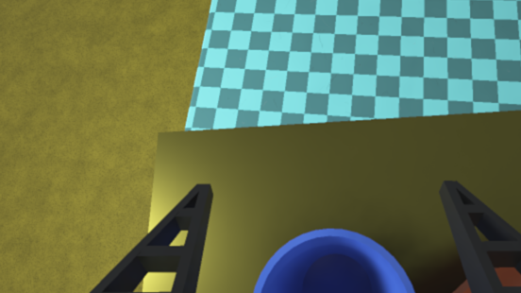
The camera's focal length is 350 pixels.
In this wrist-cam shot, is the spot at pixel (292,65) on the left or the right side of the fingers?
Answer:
left
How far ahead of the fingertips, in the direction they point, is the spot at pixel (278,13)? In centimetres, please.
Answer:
19.1
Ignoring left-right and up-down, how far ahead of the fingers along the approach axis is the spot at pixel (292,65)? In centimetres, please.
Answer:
14.9
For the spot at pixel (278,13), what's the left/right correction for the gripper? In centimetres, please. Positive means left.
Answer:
+2.5
